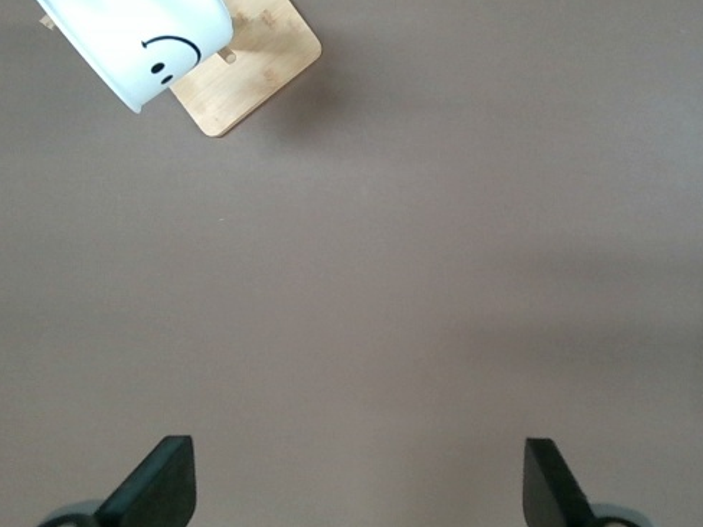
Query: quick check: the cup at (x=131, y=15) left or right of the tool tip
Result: left
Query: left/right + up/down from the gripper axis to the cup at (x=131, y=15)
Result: left by 141 mm, up by 187 mm
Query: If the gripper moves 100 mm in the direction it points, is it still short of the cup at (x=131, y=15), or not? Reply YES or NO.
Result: YES
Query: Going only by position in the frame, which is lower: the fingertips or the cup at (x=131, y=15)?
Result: the fingertips
